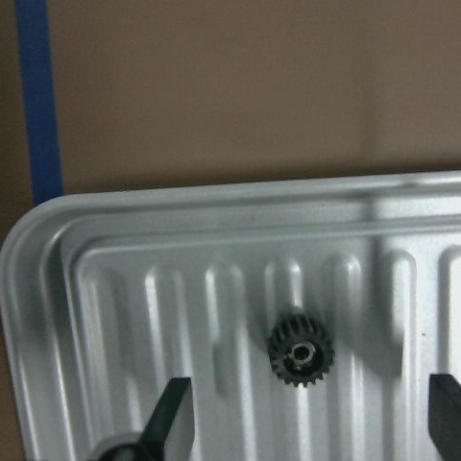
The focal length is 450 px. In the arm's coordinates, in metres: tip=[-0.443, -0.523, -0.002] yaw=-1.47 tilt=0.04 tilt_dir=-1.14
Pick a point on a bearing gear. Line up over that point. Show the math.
Bearing gear: pixel (300, 353)
Spot straight below the gripper: (307, 384)
Gap right in the image ≈ -0.002 m
Gap up in the image ≈ 0.015 m
Image right, in the arm's axes = (cos(yaw), sin(yaw)) = (cos(-1.47), sin(-1.47)) = (0.101, -0.995)
Image up, in the arm's axes = (-sin(yaw), cos(yaw)) = (0.995, 0.101)
Move = gap right * image right + gap up * image up = -0.002 * (0.101, -0.995) + 0.015 * (0.995, 0.101) = (0.015, 0.004) m
Target = tip + move = (-0.443, -0.523) + (0.015, 0.004) = (-0.428, -0.519) m
Length of the move = sqrt(0.015^2 + 0.004^2) = 0.016 m
Already lined up (within 0.02 m)? 0.016 < 0.02, so yes
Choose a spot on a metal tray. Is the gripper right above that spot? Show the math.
Metal tray: pixel (26, 288)
Spot straight below the gripper: (307, 384)
Gap right in the image ≈ -0.095 m
Gap up in the image ≈ 0.041 m
Image right, in the arm's axes = (cos(yaw), sin(yaw)) = (cos(-1.47), sin(-1.47)) = (0.101, -0.995)
Image up, in the arm's axes = (-sin(yaw), cos(yaw)) = (0.995, 0.101)
Move = gap right * image right + gap up * image up = -0.095 * (0.101, -0.995) + 0.041 * (0.995, 0.101) = (0.031, 0.099) m
Target = tip + move = (-0.443, -0.523) + (0.031, 0.099) = (-0.412, -0.424) m
Length of the move = sqrt(0.031^2 + 0.099^2) = 0.104 m
Lined up (within 0.02 m)? 0.104 >= 0.02, so no
